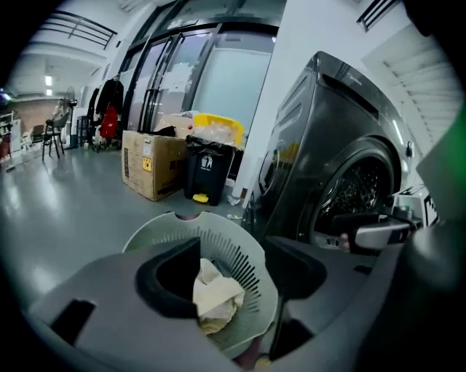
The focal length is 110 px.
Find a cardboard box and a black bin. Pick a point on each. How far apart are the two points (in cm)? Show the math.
Cardboard box: at (150, 163), depth ≈ 62.2 cm
Black bin: at (208, 171), depth ≈ 82.6 cm
Difference in the image plane ≈ 36.6 cm
Depth difference = 82.6 - 62.2 = 20.4 cm
Distance = √(difference in the image plane² + depth difference²) = √(36.6² + 20.4²) = 41.9 cm
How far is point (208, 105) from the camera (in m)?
1.272
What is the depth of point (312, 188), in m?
0.224
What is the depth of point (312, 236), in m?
0.265
